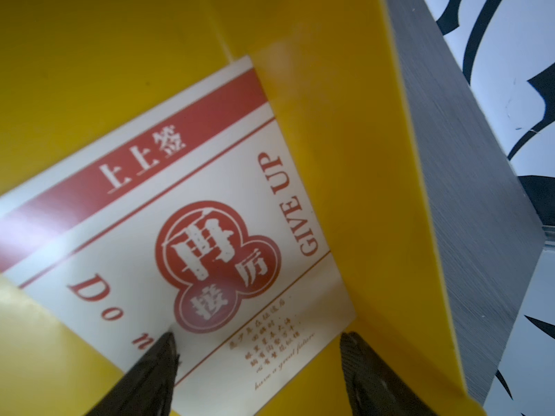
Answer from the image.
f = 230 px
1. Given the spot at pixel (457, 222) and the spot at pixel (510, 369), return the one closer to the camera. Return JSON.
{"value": "spot at pixel (457, 222)"}
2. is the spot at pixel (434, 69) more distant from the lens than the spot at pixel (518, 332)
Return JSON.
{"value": false}
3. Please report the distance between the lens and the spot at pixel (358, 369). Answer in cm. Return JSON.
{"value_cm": 8.0}
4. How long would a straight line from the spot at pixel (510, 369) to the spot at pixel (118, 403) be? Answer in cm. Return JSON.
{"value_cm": 53.5}
